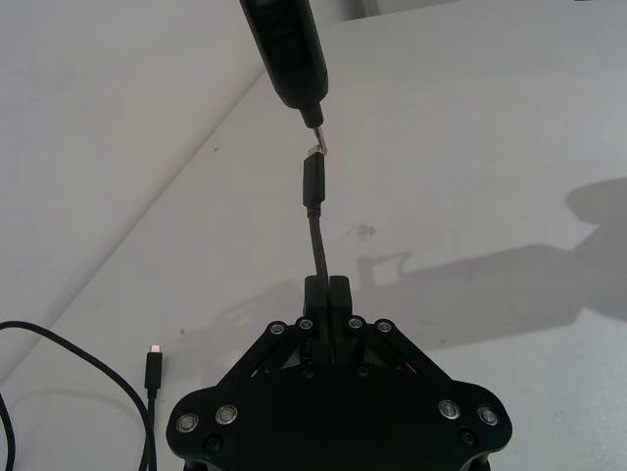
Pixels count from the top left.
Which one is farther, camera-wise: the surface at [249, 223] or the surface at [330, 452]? surface at [249, 223]
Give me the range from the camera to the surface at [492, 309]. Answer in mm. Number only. 267
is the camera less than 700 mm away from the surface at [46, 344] Yes
